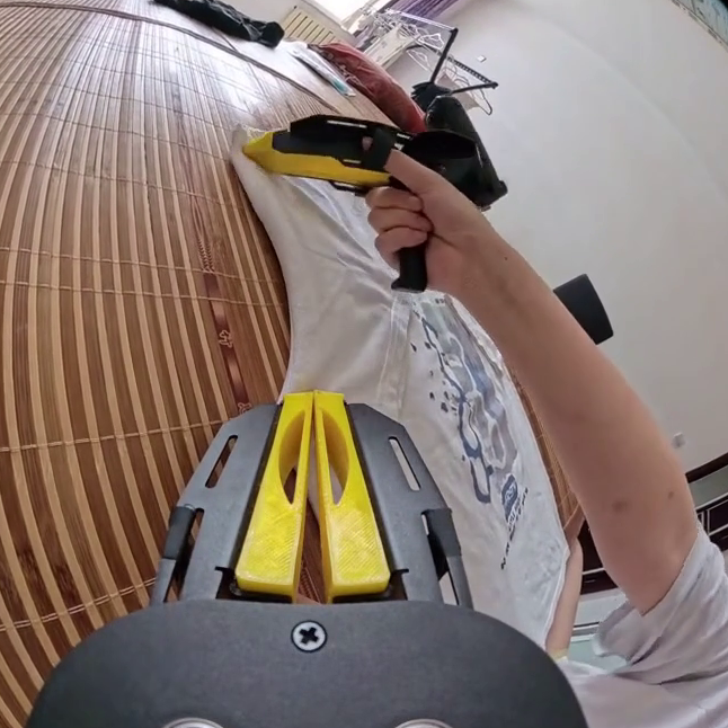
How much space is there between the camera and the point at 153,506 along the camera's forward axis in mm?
120

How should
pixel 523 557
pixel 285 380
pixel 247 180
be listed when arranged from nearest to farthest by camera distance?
1. pixel 285 380
2. pixel 247 180
3. pixel 523 557

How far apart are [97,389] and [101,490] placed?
51 millimetres

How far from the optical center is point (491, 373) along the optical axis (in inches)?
23.05

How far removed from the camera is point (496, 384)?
1.905 feet

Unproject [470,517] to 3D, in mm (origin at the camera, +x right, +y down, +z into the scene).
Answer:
(123, 165, 320)

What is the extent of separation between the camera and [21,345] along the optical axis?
95 mm

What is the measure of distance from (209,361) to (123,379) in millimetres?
55

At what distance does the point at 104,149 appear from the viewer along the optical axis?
169mm

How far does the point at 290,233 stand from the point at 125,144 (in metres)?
0.175

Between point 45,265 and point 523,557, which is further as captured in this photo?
point 523,557

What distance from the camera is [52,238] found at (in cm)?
12.2

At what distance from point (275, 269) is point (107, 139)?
7.71 inches

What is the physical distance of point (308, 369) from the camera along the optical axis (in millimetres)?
237

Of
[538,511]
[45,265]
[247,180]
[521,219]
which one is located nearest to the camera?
[45,265]

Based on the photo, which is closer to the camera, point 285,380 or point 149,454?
point 149,454

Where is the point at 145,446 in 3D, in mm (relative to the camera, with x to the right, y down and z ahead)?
(-107, 40, 130)

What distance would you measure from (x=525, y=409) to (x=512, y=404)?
0.340 feet

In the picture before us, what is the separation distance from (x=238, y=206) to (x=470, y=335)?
462 millimetres

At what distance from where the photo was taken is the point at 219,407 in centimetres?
17.2

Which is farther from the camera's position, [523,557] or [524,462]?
[524,462]

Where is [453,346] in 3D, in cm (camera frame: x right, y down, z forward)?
(13.9, -2.8, 49.0)

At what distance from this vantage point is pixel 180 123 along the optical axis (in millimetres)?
249
